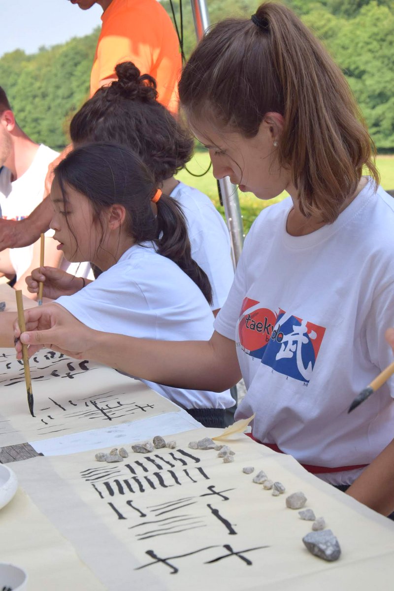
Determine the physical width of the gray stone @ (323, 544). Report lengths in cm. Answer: 5.1 centimeters
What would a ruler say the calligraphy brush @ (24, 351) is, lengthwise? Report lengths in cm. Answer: 22.8 centimeters
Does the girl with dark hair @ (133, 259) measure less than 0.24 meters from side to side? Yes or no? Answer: no
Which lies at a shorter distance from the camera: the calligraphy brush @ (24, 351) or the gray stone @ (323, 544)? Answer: the gray stone
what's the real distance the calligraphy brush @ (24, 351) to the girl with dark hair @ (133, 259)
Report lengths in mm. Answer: 395 millimeters
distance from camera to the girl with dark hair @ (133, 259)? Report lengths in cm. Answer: 229.3 centimeters
